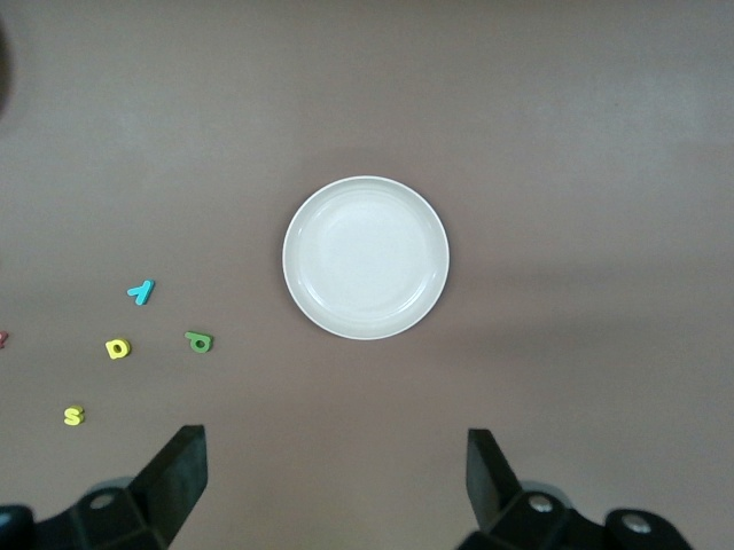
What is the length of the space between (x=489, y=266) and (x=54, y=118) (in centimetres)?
55.0

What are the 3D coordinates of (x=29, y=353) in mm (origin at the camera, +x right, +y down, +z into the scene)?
(-444, 100, 573)

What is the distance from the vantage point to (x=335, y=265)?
549 mm

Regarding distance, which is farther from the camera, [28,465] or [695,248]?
[28,465]

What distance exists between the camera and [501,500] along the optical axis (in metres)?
0.113

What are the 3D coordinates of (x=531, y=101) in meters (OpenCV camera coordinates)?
(0.190, -0.206, 0.519)

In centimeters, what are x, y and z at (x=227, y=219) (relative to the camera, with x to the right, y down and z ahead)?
(-17.4, -7.0, 54.2)

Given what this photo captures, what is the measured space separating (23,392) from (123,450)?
0.150m

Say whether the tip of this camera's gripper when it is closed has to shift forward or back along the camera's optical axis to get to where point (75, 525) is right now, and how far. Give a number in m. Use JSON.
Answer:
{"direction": "back", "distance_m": 0.065}

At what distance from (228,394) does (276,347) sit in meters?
0.094

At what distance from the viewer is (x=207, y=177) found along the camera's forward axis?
1.743 ft

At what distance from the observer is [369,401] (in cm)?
58.9

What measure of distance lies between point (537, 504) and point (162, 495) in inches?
3.77

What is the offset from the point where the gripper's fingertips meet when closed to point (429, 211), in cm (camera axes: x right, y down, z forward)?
(8.0, -13.6, 35.6)

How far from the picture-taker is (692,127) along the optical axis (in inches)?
20.70

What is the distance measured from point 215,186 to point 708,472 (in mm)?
760

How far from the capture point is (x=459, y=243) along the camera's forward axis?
0.550 meters

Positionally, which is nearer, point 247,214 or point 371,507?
point 247,214

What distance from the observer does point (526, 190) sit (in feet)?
1.767

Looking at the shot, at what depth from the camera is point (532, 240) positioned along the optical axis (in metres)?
0.550

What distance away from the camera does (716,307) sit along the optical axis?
568 millimetres

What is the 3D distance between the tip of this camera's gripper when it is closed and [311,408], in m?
0.448

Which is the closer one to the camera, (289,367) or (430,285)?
(430,285)

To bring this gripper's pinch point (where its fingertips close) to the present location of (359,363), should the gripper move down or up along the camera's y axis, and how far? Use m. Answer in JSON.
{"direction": "down", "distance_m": 0.054}
